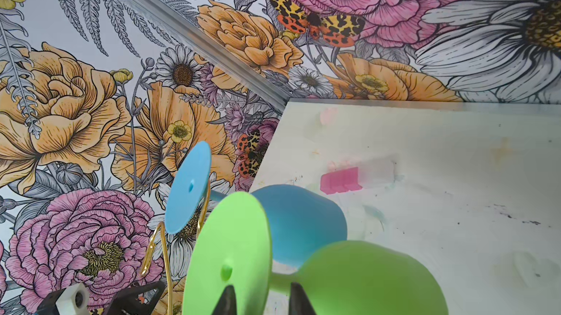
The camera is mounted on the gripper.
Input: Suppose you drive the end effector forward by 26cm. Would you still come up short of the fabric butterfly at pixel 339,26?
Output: Yes
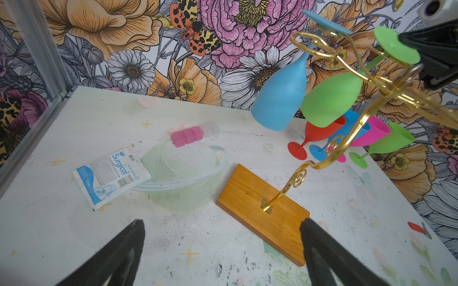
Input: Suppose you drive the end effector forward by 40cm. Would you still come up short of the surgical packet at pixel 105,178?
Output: No
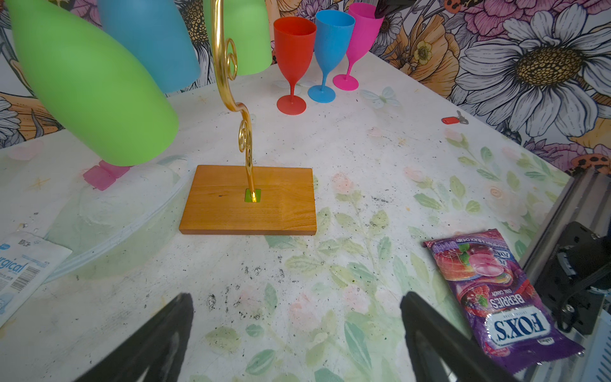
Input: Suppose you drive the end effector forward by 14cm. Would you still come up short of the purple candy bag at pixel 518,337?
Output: No
